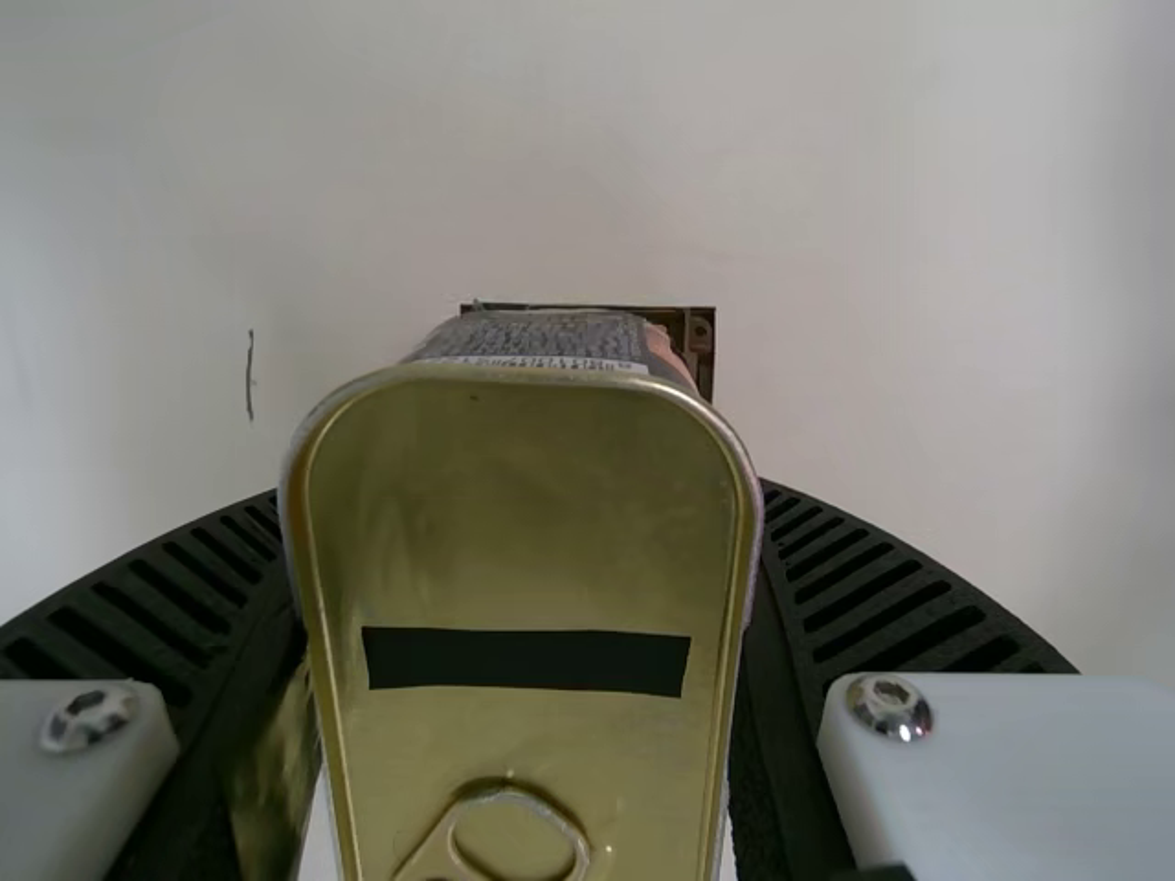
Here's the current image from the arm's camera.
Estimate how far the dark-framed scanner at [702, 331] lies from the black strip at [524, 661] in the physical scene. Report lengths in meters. Around 0.09 meters, point to point.
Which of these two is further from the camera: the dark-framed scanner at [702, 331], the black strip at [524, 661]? The dark-framed scanner, by depth.
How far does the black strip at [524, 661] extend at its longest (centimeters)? Roughly 4 centimeters at its longest.
